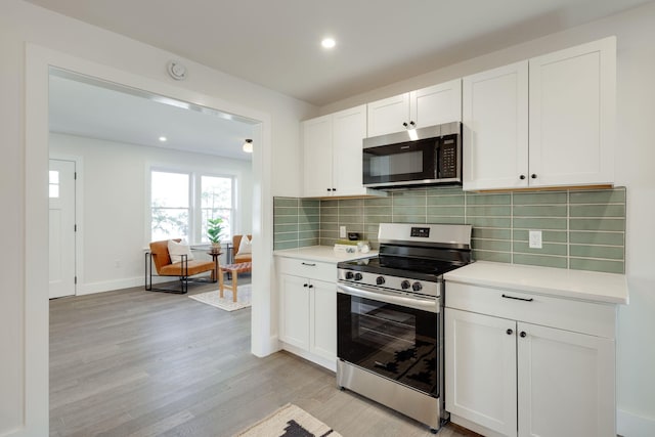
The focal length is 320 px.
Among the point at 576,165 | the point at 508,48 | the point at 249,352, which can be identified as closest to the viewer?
the point at 576,165

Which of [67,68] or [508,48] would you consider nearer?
[67,68]

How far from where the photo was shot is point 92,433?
189 cm

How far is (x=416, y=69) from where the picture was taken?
2535mm

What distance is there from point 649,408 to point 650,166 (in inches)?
53.2

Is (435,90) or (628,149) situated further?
(435,90)

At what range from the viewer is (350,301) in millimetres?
2332

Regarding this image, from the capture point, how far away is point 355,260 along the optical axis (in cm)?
248

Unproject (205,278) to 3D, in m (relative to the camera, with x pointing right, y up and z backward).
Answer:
(-2.38, -1.18, -6.23)

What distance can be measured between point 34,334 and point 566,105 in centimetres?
319

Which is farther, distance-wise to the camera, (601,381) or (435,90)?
(435,90)

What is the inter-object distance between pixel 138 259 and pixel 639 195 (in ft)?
21.0

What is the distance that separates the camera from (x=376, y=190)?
2771 mm

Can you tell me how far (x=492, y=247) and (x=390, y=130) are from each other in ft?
3.81

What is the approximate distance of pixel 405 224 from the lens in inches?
107

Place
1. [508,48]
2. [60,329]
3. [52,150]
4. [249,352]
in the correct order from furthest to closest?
[52,150], [60,329], [249,352], [508,48]

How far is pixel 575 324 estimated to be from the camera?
60.1 inches

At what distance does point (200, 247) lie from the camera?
20.7ft

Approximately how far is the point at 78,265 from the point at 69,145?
6.08ft

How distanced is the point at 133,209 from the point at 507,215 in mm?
5689

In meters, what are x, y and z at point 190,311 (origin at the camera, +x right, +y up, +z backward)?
(-1.80, -1.23, -4.21)

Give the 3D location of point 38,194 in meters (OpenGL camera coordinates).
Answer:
(-1.59, 0.13, -1.76)

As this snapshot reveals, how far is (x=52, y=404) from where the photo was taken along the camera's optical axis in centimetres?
217
